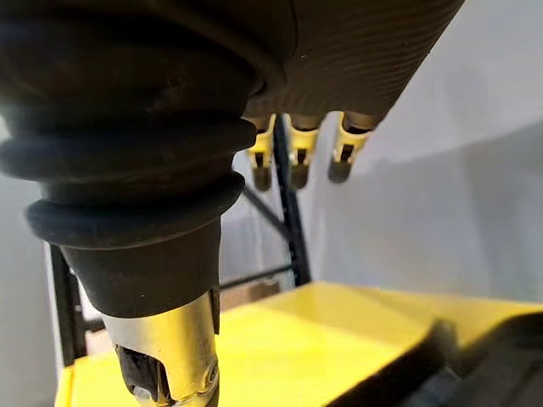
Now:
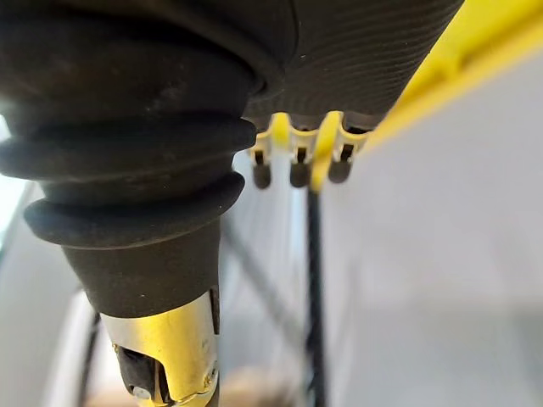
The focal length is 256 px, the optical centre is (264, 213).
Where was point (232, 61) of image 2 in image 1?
on the gripper
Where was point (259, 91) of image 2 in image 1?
on the gripper
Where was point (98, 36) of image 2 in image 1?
on the gripper
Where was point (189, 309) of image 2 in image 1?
on the gripper
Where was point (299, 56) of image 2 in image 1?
on the gripper
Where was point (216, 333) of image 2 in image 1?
on the gripper
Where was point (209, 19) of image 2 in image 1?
on the gripper
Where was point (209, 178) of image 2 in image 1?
on the gripper
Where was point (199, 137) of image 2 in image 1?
on the gripper
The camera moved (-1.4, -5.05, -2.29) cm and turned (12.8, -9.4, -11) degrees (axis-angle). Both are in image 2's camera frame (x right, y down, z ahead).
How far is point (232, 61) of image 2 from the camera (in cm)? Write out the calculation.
In image 1: it moves with the camera, so can't triangulate
Estimated depth ≈ 5.2 cm
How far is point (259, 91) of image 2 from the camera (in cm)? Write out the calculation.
In image 1: it moves with the camera, so can't triangulate
Estimated depth ≈ 6.6 cm
